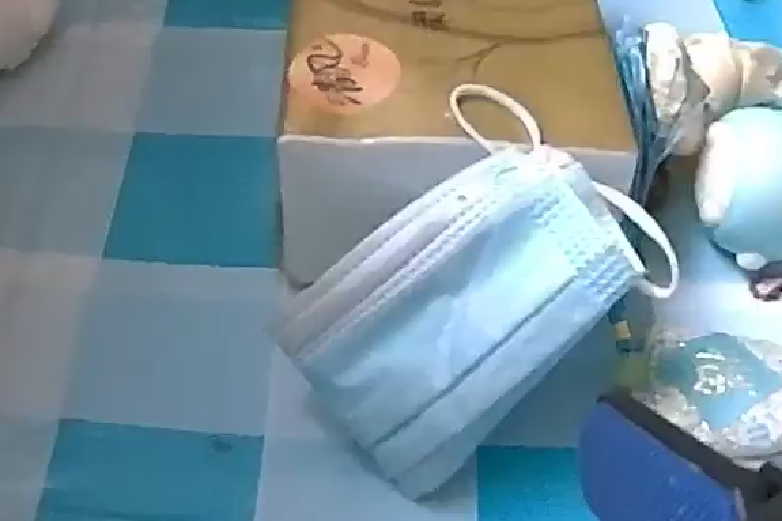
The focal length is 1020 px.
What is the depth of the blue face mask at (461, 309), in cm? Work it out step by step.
True size ≈ 8.7 cm
Edges: (352, 439), (583, 167)
Apparent size = √((583 − 352)² + (439 − 167)²) = 357 px
Distance = focal length × true size ÷ apparent size = 1020 × 8.7 ÷ 357 = 24.9 cm
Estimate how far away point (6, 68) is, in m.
0.373
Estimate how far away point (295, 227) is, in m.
0.276
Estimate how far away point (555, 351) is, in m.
0.220
